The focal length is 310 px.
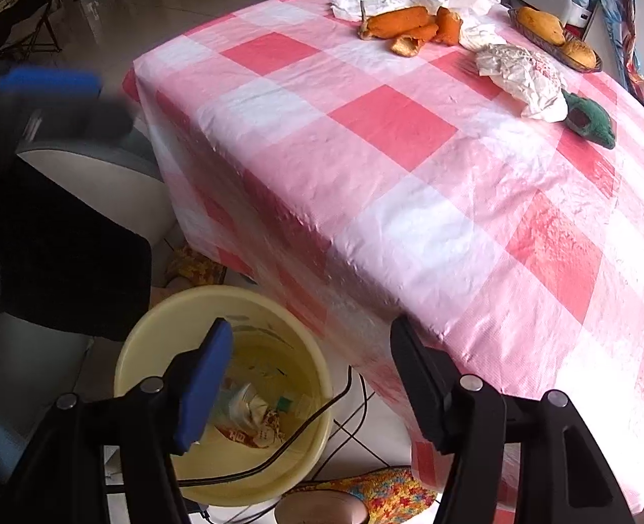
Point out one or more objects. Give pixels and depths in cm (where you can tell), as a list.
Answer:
- red-and-white checked tablecloth (393, 119): 15.8 cm
- black cable (312, 418)
- patterned slipper (378, 499): 34.6 cm
- green scrap (590, 119)
- yellow bin (130, 362): 27.1 cm

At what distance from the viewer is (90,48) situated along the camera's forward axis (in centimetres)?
114.4

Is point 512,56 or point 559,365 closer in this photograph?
point 559,365

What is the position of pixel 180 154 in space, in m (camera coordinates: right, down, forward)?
(-0.110, -0.083, 0.214)

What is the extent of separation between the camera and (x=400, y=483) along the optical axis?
37.8cm

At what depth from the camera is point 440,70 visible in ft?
0.616

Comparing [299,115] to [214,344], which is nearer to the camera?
[214,344]

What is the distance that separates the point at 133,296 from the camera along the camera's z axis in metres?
0.329

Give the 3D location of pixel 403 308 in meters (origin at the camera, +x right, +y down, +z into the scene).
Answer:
(0.031, 0.018, 0.115)

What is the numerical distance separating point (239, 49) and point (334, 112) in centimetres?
11.0

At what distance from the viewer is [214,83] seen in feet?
0.559

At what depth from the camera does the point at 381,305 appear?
0.124 meters

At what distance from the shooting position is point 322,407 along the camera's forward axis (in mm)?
258

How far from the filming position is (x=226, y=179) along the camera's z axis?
0.165m

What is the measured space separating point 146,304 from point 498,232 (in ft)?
1.261

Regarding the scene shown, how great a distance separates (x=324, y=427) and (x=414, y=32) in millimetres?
338

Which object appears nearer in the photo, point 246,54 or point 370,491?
point 246,54

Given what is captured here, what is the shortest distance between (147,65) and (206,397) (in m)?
0.246
